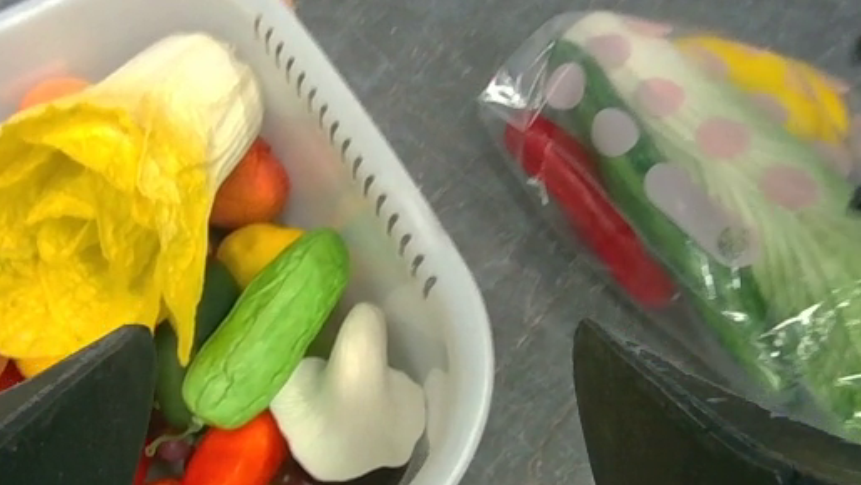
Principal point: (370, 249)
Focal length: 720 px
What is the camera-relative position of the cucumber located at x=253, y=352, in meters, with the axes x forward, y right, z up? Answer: (0.343, -0.056, -0.048)
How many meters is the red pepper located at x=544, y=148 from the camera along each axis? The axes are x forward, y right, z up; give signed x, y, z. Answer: (0.413, 0.099, 0.058)
